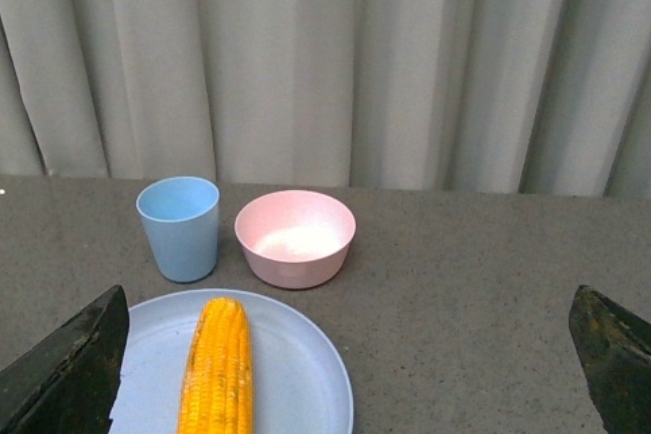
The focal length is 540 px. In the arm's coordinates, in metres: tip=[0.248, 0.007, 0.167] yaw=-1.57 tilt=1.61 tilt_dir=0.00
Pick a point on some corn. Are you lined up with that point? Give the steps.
Corn: at (214, 425)
Spot straight below the gripper: below the picture
Gap right in the picture ~ -0.065 m
Gap up in the picture ~ 0.148 m
Picture right, in the arm's axes = (cos(yaw), sin(yaw)) = (cos(-1.57), sin(-1.57)) = (0.001, -1.000)
Picture up, in the arm's axes = (-sin(yaw), cos(yaw)) = (1.000, 0.001)
Move = gap right * picture right + gap up * picture up = -0.065 * (0.001, -1.000) + 0.148 * (1.000, 0.001) = (0.148, 0.065) m
Goal = tip + move = (0.248, 0.007) + (0.148, 0.065) = (0.396, 0.072) m
Length of the move = sqrt(0.148**2 + 0.065**2) = 0.162 m
Lined up (within 0.02 m)? 0.162 >= 0.02, so no
